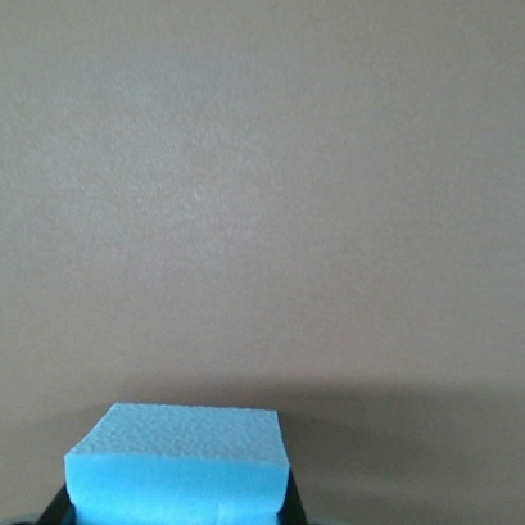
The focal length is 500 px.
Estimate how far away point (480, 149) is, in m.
0.176
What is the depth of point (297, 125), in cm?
18.0
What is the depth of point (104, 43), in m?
0.184
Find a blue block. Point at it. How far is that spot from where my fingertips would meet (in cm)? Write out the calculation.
Where the fingertips would meet: pixel (186, 491), depth ~ 16.4 cm
Blue block: pixel (177, 488), depth ~ 12.5 cm
Ahead = object depth - fingertip depth = 12.5 - 16.4 = -3.9 cm
Right of the fingertips ~ 0.0 cm
Down from the fingertips ~ -1.5 cm
Total distance = sqrt(ahead**2 + right**2 + down**2) = sqrt((-3.9)**2 + 0.0**2 + (-1.5)**2) = 4.2 cm
